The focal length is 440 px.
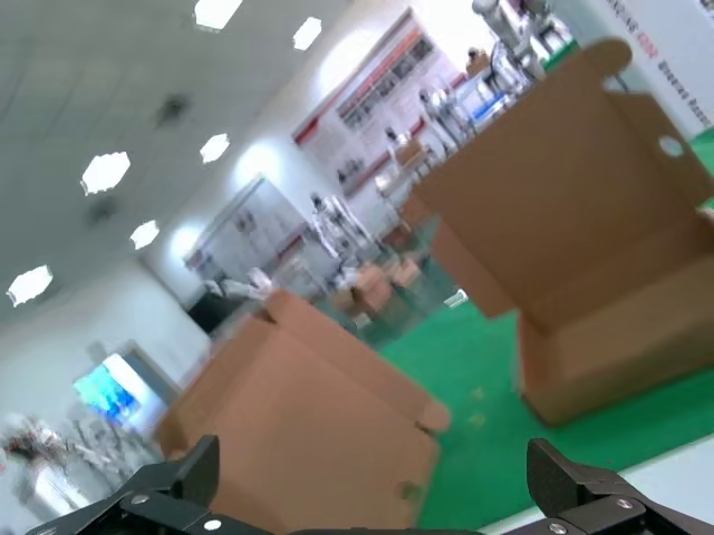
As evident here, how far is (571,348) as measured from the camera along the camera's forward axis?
0.55 meters

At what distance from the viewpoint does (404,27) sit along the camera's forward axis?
549.5cm

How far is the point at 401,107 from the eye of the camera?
5756mm

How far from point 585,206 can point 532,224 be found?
61 mm

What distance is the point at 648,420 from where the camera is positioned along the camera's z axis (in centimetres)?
38.7

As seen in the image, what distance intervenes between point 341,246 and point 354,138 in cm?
149.2

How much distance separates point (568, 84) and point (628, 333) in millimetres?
287

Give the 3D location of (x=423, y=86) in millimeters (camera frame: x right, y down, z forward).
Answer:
(827, -2371, 5630)

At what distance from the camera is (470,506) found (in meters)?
0.45

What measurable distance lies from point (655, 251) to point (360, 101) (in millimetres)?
5747

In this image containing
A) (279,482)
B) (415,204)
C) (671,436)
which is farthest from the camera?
(415,204)

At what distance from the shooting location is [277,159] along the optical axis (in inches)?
239.86

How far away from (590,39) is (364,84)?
4.42 meters

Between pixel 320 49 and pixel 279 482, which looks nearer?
pixel 279 482

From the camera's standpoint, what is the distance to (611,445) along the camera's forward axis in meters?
0.39

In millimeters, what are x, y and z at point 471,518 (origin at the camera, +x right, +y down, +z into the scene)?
(112, 250, 435)

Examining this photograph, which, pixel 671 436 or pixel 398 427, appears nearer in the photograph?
pixel 671 436

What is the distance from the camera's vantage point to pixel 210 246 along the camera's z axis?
6.36 metres

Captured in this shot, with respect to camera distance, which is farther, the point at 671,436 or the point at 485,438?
the point at 485,438

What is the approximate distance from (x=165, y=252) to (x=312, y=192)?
7.713ft

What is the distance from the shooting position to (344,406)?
1.742 ft

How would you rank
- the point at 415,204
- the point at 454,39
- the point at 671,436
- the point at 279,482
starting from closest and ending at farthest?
the point at 671,436
the point at 279,482
the point at 415,204
the point at 454,39

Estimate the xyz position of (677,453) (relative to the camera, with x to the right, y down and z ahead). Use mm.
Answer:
(253, 146, 344)
